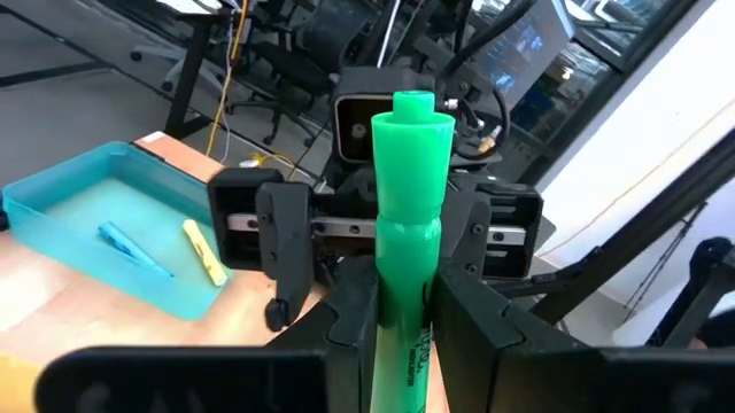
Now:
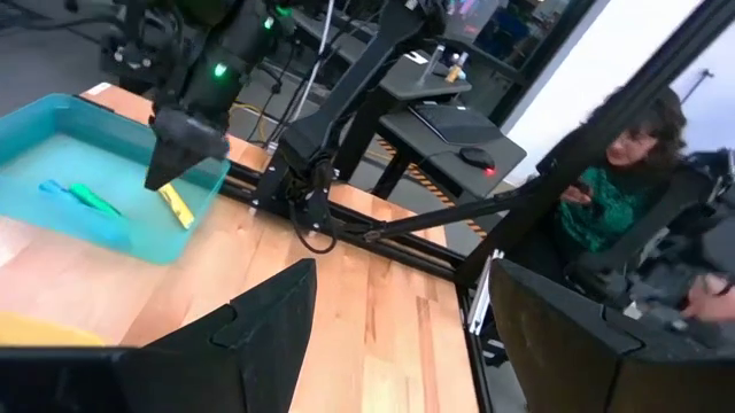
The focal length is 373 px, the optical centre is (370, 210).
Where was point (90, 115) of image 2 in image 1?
[141, 162]
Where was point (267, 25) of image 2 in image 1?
moved
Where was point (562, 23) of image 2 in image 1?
[590, 101]
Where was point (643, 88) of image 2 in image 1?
[695, 185]
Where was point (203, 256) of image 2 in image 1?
[229, 314]
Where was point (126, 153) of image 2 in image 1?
[169, 201]
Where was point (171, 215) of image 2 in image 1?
[202, 269]
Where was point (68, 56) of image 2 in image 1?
[124, 99]
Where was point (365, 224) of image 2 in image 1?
hidden
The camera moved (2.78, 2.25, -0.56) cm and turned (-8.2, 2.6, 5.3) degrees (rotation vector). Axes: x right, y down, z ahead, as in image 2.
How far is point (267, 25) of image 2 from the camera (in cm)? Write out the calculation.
Same point in image 1: it moved, so can't triangulate
Depth ≈ 33.0 cm
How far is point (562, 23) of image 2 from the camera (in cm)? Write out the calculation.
Same point in image 1: (590, 101)
Lens distortion: small
With the camera's turn undone = (590, 101) rotated by (8.2, -2.6, -5.3) degrees = (566, 24)
Shift in x = 566 - 562 = 4 px, too small to triangulate
Depth ≈ 292.2 cm
